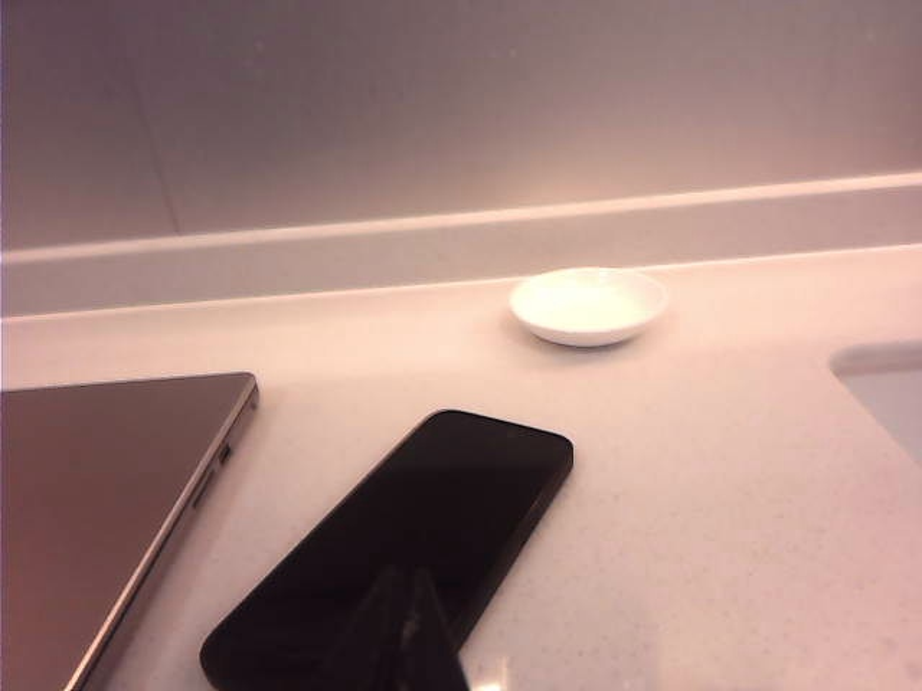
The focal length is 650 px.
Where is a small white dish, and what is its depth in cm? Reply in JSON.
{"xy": [594, 305], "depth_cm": 45.1}
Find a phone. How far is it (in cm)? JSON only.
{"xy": [450, 507], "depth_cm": 27.5}
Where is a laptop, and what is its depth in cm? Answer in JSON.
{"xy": [110, 464], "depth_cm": 30.7}
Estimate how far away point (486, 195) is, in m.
0.512
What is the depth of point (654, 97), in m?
0.478
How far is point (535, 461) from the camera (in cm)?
29.7
